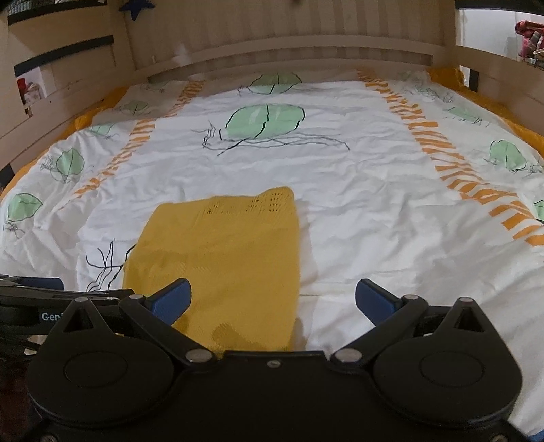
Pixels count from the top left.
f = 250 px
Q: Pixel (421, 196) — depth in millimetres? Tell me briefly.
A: Maybe 329mm.
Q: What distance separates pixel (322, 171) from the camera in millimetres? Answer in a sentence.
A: It's about 432mm away.
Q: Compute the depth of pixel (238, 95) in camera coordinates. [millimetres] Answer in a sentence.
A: The depth is 958mm.
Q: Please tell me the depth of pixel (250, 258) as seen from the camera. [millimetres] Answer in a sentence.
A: Pixel (250, 258) sits about 262mm away.
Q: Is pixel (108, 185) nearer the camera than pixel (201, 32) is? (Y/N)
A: Y
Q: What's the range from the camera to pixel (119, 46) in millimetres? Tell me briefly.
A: Roughly 1043mm from the viewpoint.
